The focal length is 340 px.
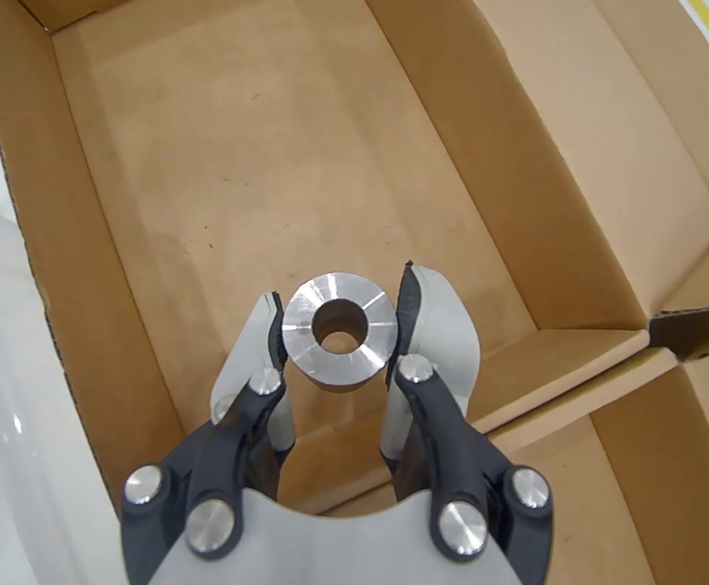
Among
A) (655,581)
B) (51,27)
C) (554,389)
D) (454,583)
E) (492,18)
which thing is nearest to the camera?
(454,583)

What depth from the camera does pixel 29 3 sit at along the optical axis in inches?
7.12

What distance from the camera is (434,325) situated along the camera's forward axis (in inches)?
4.01

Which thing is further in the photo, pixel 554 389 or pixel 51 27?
pixel 51 27

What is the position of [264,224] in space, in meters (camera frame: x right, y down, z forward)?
(-0.052, -0.039, 0.191)

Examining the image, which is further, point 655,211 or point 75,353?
point 655,211

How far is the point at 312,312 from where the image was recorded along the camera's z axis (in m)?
0.112

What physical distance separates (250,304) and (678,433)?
0.694 feet

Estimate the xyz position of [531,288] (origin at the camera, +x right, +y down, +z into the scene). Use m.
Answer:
(0.095, -0.002, 0.180)

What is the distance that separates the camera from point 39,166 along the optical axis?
148 millimetres

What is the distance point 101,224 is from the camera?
18.2cm

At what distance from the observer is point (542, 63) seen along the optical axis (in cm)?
14.8

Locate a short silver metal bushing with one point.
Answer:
(340,332)

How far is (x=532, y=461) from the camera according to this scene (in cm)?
18.0

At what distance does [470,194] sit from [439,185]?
19 millimetres

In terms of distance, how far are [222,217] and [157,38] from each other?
0.131 m

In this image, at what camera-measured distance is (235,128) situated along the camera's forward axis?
0.198m

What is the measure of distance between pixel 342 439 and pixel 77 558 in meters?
0.103
